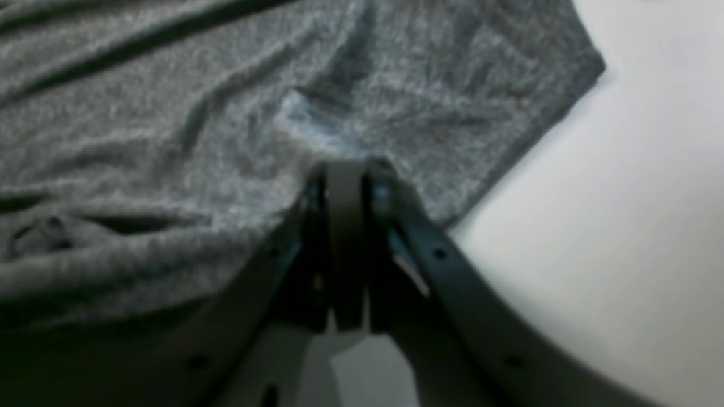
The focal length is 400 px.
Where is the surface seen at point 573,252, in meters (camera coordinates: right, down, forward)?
(0.092, 0.021, 0.174)

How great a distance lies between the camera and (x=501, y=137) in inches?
7.76

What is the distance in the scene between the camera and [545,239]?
0.582 feet

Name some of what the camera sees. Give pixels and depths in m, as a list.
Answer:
- grey cloth (109, 104): 0.251 m

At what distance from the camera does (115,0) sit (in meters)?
0.27

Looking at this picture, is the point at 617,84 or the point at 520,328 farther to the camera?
the point at 617,84

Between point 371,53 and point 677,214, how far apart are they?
0.17m

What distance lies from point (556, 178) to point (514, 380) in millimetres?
153

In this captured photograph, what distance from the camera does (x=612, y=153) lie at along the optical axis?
18.5 centimetres

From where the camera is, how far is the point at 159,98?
24.4cm

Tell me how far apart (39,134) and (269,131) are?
157mm

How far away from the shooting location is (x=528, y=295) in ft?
0.56

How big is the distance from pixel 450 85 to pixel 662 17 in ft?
0.35

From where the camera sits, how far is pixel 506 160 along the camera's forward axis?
0.633 feet

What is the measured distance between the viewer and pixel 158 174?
22.4 centimetres

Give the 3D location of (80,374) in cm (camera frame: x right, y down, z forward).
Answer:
(-12.4, 7.6, 17.3)
